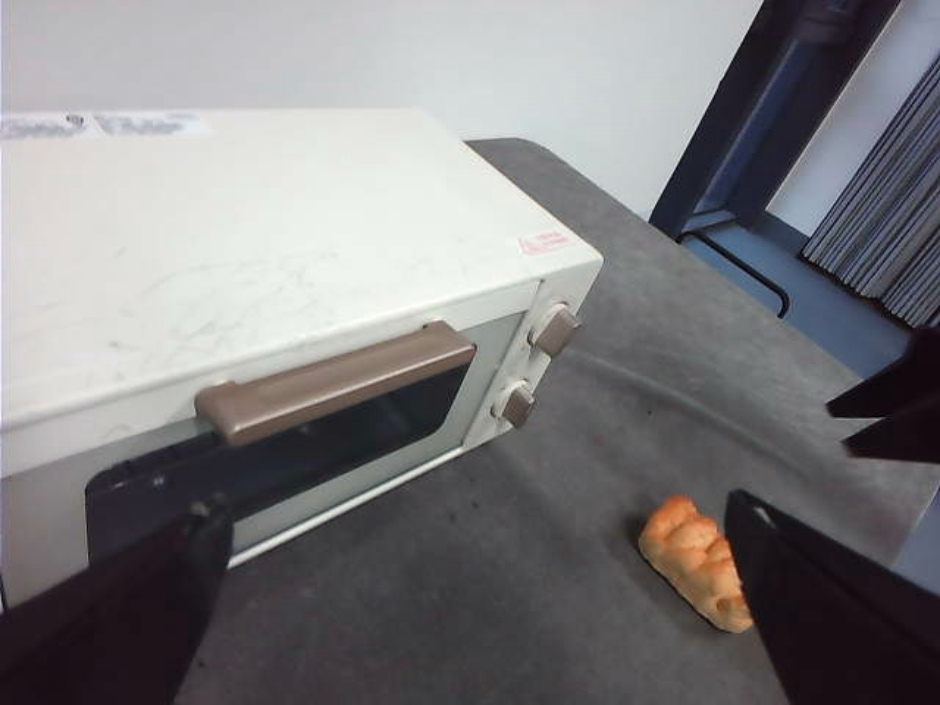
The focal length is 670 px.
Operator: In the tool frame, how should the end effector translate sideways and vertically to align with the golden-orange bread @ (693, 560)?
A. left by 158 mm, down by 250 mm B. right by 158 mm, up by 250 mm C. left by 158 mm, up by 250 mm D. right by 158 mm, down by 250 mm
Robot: D
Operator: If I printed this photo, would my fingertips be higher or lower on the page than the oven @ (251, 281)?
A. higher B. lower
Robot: B
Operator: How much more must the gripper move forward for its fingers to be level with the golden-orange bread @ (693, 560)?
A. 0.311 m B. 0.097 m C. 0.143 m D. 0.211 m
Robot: A
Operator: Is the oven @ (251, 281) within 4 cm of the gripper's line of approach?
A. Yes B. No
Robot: B
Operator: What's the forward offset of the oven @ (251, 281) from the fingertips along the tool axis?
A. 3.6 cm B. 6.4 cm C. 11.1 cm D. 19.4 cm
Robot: D
